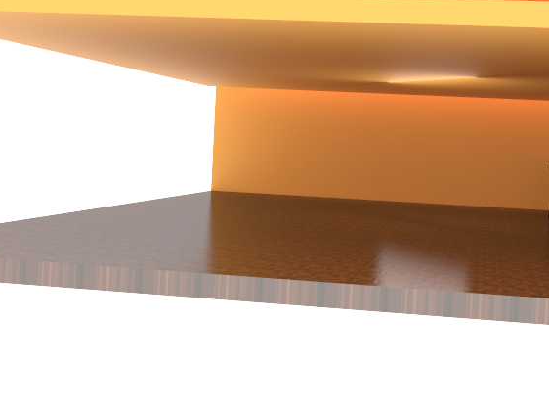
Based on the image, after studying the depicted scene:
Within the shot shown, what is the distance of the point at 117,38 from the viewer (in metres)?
7.54

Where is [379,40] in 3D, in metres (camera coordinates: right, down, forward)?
(0.80, -1.26, 6.52)

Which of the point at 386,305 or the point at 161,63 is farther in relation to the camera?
the point at 161,63

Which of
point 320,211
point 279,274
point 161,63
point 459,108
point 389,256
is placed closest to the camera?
point 279,274

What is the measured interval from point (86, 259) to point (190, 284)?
0.87 metres

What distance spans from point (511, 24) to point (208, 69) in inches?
226

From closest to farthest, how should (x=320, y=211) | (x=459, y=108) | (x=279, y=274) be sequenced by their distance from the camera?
(x=279, y=274), (x=320, y=211), (x=459, y=108)

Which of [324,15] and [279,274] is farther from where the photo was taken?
[279,274]

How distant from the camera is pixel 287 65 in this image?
9213 mm

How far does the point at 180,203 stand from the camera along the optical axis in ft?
38.7

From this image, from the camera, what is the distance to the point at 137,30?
270 inches

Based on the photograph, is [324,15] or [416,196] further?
[416,196]

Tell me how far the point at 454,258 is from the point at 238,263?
1.90 metres

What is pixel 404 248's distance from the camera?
777 cm

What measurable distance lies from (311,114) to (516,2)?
8.93 m

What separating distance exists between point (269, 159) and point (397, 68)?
229 inches

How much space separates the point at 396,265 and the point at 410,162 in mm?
7445

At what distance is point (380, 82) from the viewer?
1108cm

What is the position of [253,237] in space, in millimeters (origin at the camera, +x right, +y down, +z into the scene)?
(-190, 283, 8149)

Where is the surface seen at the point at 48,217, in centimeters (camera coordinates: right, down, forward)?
(-230, 11, 918)

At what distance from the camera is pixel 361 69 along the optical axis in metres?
9.29

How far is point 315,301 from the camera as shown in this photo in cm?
577

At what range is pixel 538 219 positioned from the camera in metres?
11.5
